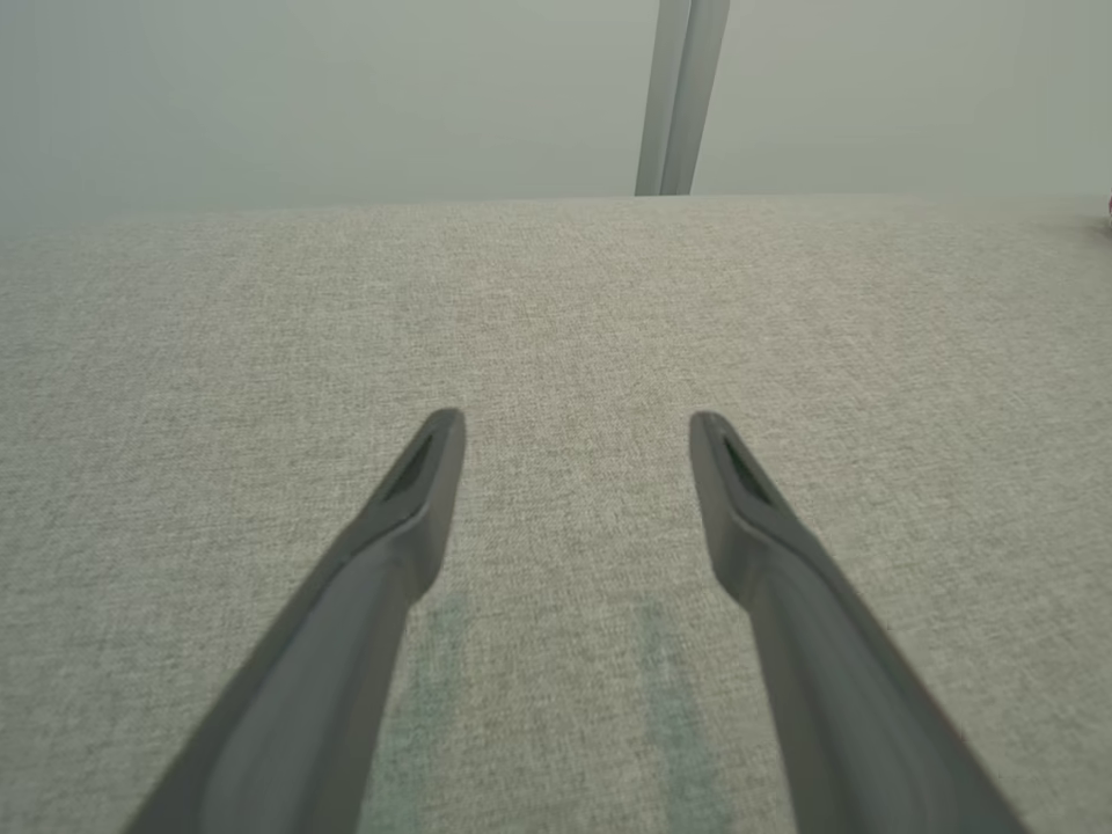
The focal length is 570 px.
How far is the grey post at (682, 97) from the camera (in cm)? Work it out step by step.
True size ≈ 6.9 cm
Edges: (648, 93), (709, 101)
Size in pixels = sqrt((709 - 648)^2 + (101 - 93)^2) = 62 px
Distance = focal length * true size / size in pixels = 570 * 6.9 / 62 = 63.4 cm
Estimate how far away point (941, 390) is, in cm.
19.8
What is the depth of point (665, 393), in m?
0.191
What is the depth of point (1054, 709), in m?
0.121
